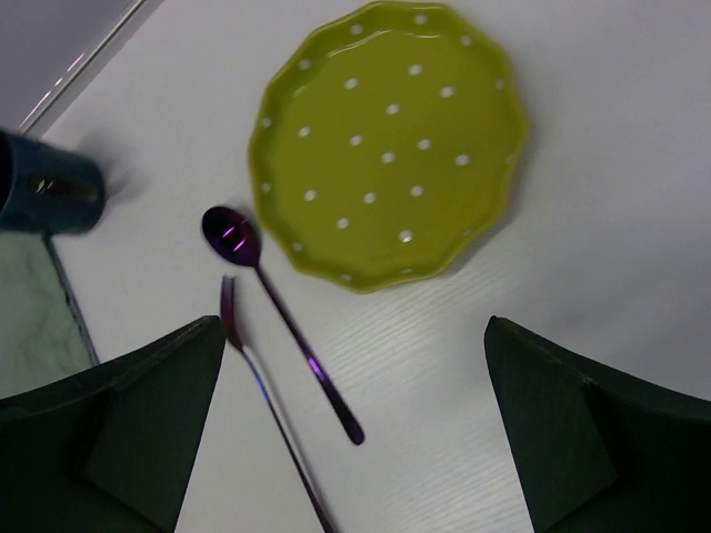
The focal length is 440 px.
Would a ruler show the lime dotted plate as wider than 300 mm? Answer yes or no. no
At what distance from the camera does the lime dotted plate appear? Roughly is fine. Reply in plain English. Its depth is about 301 mm.
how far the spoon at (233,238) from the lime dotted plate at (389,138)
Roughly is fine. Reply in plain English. It's about 142 mm.
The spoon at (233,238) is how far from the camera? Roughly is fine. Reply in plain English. About 343 mm.
